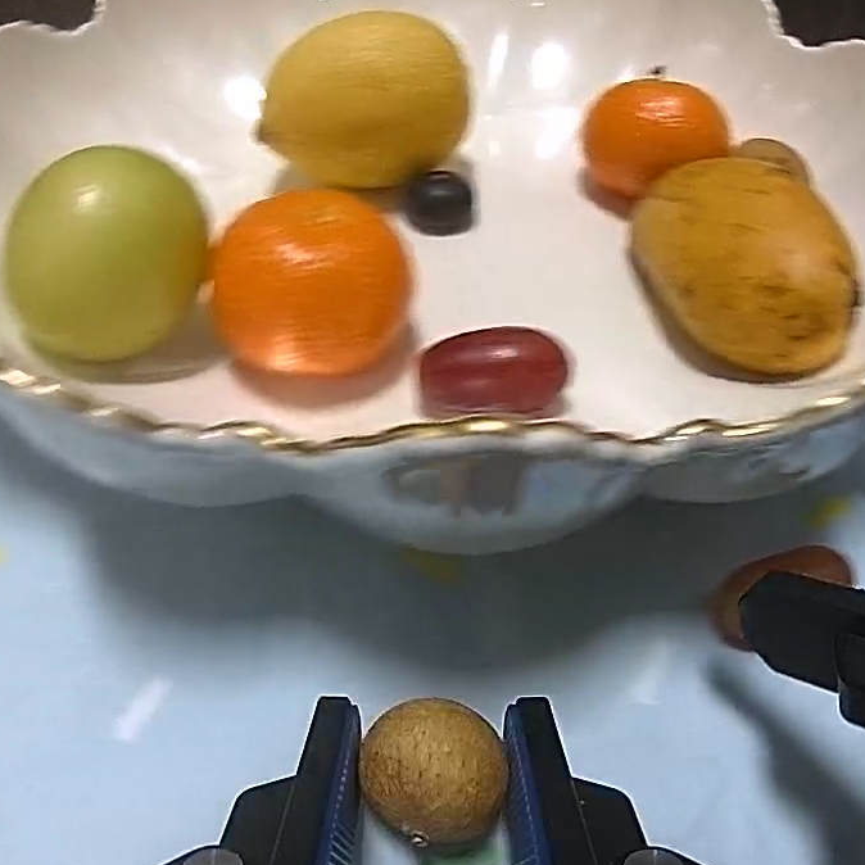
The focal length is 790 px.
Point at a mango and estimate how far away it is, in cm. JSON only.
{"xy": [748, 262], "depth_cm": 15.7}
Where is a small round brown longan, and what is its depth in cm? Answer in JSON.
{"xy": [433, 775], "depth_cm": 10.5}
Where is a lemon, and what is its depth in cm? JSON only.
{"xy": [367, 95], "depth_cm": 18.8}
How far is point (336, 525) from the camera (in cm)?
16.0
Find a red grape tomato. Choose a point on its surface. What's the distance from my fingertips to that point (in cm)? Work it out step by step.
Where the fingertips would meet: at (430, 728), depth ≈ 13.1 cm
Red grape tomato: at (488, 368), depth ≈ 16.0 cm
Ahead = object depth − fingertip depth = 16.0 − 13.1 = 2.9 cm
Right of the fingertips ≈ 1.2 cm
Down from the fingertips ≈ -6.6 cm
Total distance = √(ahead² + right² + down²) = √(2.9² + 1.2² + (-6.6)²) = 7.3 cm
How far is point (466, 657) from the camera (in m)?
0.144
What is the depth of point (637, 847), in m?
0.085
